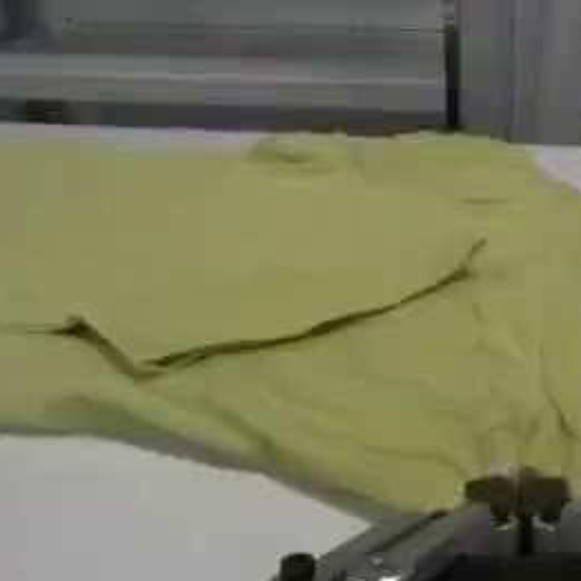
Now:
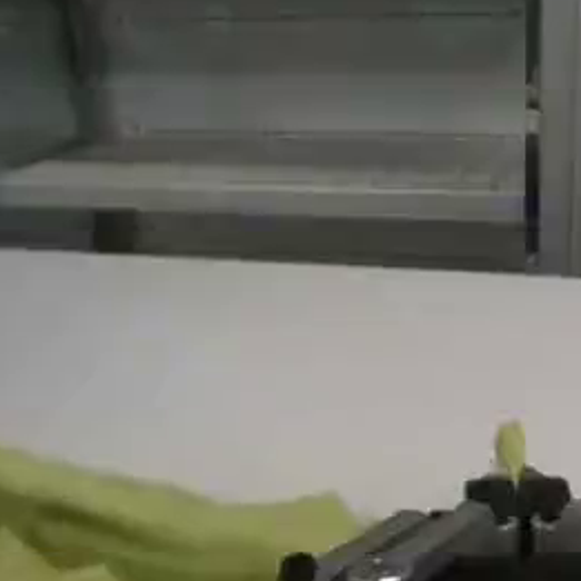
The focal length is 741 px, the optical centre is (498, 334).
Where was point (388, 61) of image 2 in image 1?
out of view
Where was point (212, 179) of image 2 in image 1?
[141, 69]
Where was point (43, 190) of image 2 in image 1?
out of view
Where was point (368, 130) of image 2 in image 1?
[307, 24]
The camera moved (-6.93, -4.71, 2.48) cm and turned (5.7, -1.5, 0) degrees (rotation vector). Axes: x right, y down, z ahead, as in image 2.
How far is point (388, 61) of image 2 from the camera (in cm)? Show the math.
In image 1: out of view, so can't triangulate
Depth by eye ≈ 129.6 cm
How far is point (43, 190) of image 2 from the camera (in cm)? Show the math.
In image 1: out of view, so can't triangulate
Depth by eye ≈ 110.8 cm
